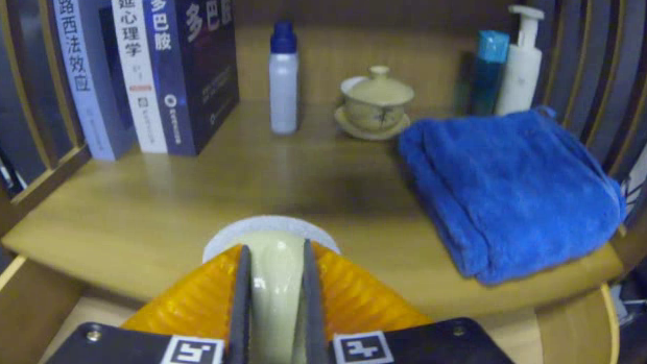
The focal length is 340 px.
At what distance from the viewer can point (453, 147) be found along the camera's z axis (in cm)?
26.4

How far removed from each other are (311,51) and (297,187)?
0.751ft

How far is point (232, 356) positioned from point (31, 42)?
57.4cm

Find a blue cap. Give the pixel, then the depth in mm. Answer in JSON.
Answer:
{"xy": [284, 39], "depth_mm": 326}

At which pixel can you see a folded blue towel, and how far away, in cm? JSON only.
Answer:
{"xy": [510, 190], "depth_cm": 22.3}

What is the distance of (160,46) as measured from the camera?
263 mm

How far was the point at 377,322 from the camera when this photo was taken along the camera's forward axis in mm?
93

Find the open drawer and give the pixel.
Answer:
[20,323]

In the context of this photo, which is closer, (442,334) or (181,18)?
(442,334)

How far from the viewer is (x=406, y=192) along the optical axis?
0.312 meters

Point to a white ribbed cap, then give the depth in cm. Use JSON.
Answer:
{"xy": [272, 293], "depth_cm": 12.4}

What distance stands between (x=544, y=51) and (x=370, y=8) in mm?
235

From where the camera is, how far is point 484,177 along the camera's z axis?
0.233 metres

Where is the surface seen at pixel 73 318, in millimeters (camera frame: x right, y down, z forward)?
(-249, 187, 264)

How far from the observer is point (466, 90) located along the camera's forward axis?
0.453m

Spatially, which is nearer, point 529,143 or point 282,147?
point 529,143

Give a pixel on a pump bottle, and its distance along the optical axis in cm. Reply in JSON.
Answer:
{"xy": [522, 59], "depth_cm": 32.7}

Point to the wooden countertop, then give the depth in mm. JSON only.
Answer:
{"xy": [185, 190], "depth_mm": 298}

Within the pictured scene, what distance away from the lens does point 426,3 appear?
37.2cm

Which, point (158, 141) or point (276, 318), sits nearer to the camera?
point (276, 318)

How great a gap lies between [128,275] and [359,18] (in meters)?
0.413

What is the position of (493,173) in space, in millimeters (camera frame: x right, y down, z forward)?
(129, -1, 238)

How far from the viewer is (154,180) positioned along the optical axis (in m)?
0.304
